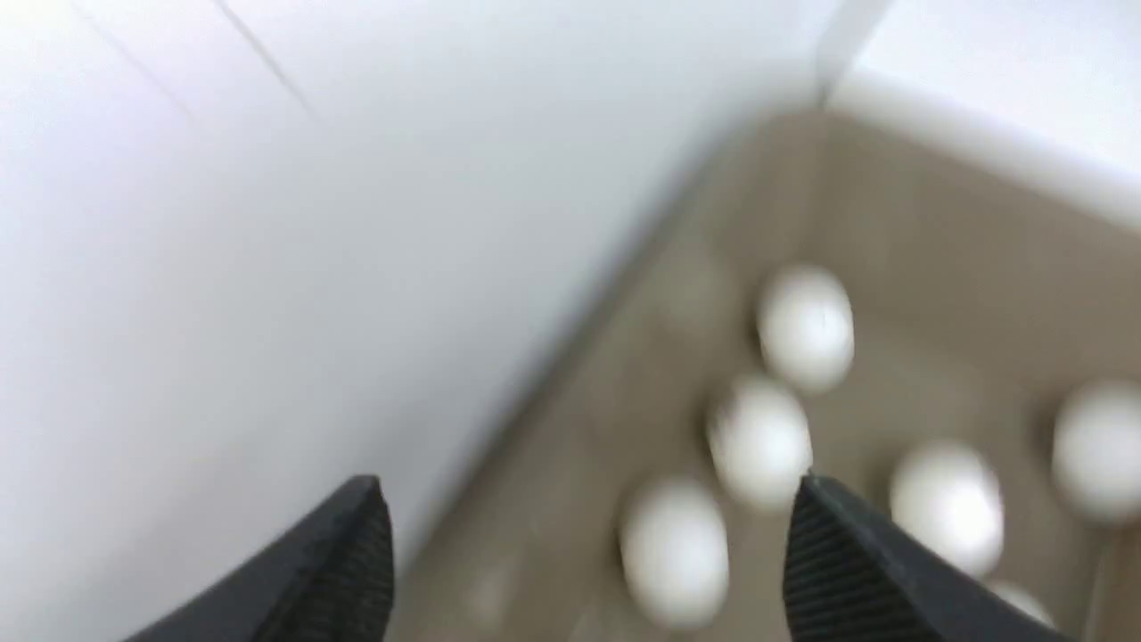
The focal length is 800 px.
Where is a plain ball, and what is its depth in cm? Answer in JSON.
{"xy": [675, 542], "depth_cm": 31.0}
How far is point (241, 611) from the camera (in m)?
0.080
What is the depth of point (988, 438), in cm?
36.9
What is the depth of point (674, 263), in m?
0.305
